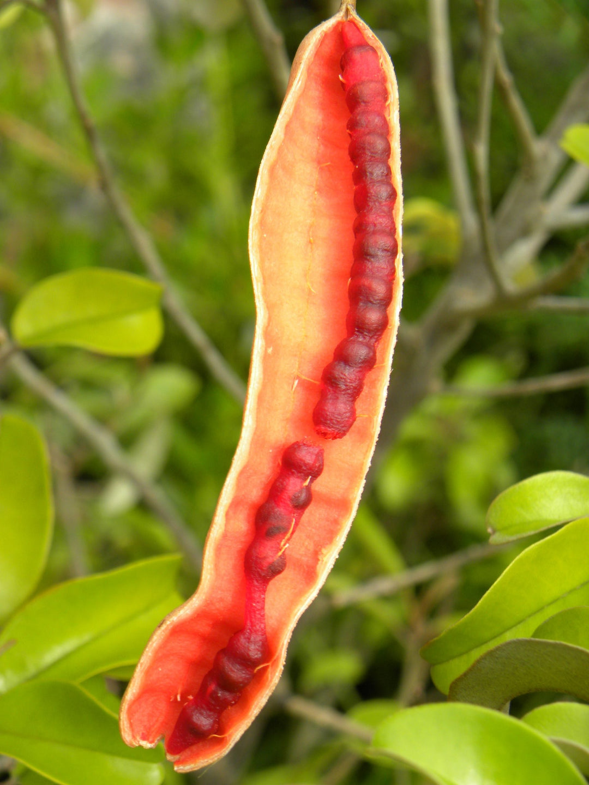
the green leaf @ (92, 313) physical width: 0.9 cm
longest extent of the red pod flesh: 5.2 cm
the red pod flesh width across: 0.9 cm
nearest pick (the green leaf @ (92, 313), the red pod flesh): the red pod flesh
